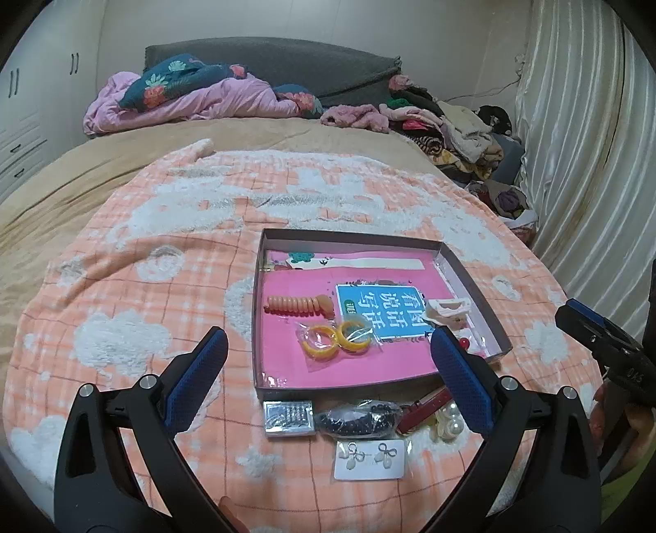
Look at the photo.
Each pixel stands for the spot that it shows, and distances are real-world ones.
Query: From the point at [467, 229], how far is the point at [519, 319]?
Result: About 28.9 centimetres apart.
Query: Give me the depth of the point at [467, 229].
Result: Around 56.2 centimetres.
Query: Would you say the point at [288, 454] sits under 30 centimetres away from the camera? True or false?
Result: true
